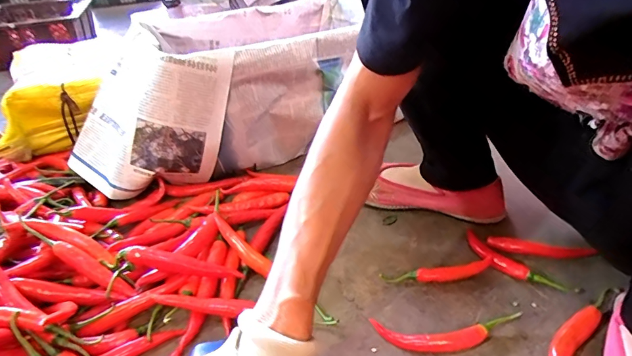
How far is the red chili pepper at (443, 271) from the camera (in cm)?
46.6
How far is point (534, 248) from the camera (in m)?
0.477
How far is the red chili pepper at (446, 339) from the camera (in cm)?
40.0
